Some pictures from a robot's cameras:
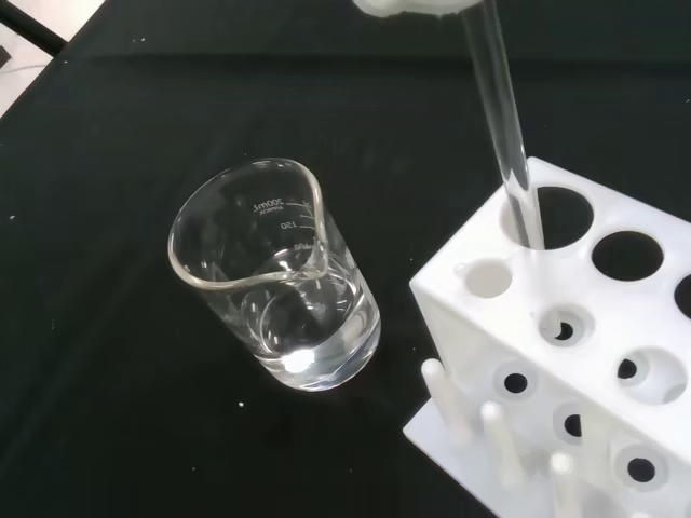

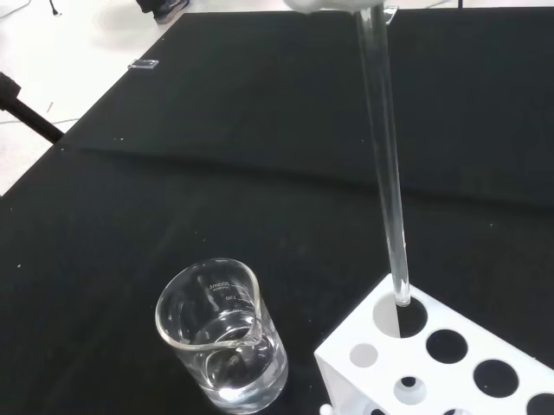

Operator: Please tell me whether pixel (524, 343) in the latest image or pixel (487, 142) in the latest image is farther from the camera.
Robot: The farther one is pixel (487, 142) in the latest image.
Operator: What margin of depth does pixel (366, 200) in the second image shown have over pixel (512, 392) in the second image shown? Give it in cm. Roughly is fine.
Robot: Pixel (366, 200) in the second image shown is 23 cm farther back.
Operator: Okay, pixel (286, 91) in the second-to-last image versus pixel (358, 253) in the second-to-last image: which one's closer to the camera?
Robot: pixel (358, 253) in the second-to-last image
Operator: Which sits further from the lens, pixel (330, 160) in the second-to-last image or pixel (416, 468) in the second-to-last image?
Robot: Pixel (330, 160) in the second-to-last image is the farther one.
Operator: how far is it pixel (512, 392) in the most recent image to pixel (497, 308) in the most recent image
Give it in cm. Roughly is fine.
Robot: Roughly 14 cm in a straight line.
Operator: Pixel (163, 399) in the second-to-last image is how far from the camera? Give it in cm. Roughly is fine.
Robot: Looks like 35 cm.
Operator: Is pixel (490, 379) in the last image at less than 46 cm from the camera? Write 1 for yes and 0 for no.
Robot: 1
